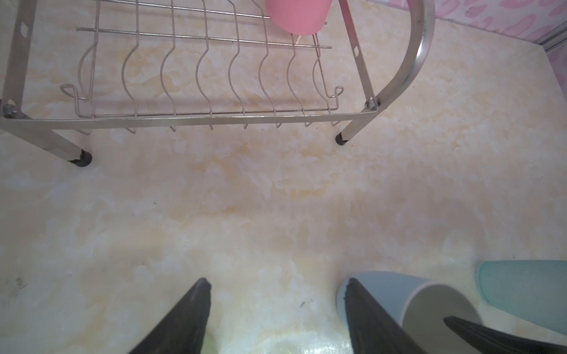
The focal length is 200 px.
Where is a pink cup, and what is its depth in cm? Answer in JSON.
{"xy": [300, 16], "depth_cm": 23.2}
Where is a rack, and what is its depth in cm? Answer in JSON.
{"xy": [46, 138], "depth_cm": 16.1}
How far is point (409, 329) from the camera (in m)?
0.20
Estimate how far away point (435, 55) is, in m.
0.39
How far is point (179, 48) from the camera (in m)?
0.27
